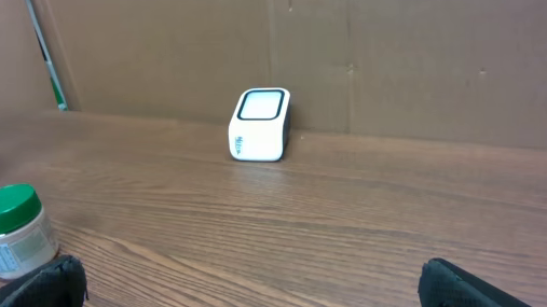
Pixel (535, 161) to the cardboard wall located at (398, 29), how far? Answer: approx. 267 millimetres
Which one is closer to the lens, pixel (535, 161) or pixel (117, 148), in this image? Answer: pixel (535, 161)
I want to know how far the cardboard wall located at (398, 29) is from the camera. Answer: approx. 538 millimetres
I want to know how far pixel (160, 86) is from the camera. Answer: approx. 800 millimetres
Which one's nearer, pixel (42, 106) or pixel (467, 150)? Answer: pixel (467, 150)
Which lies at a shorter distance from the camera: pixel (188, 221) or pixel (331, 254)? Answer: pixel (331, 254)
